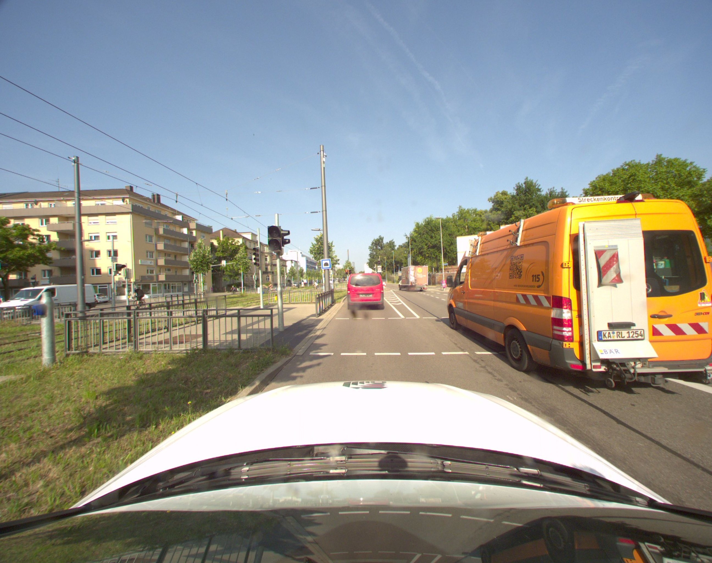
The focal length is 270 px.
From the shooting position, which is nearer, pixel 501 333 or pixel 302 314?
pixel 501 333

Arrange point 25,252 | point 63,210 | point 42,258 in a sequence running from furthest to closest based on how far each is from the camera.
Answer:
point 63,210
point 42,258
point 25,252

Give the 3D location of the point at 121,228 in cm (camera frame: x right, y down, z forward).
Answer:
(-3849, -825, 4289)

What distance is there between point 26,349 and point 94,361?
11.7ft

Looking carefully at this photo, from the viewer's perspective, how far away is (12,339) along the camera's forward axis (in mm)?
8695

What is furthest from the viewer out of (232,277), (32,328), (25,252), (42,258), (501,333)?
(232,277)

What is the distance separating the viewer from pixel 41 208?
44.2 m

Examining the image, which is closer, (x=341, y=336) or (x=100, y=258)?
(x=341, y=336)

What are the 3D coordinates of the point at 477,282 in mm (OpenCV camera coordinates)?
(2675, 51, 6124)

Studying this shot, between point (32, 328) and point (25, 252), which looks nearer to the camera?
point (32, 328)

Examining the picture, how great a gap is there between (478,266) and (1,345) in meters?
13.5

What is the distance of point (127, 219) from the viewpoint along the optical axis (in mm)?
42825

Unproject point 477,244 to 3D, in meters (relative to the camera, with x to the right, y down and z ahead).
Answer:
(2.78, -0.83, 6.37)

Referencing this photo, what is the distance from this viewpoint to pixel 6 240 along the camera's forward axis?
30.8 meters

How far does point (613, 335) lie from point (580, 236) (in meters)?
1.23

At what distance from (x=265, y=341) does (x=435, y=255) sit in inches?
2686

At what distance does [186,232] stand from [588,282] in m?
67.3

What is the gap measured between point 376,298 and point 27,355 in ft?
35.5

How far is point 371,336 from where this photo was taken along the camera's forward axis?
726cm

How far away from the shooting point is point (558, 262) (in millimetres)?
3496

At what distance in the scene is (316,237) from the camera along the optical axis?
84.4ft

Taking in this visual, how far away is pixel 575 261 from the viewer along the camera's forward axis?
3.34 meters

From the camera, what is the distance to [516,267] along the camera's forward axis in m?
4.48
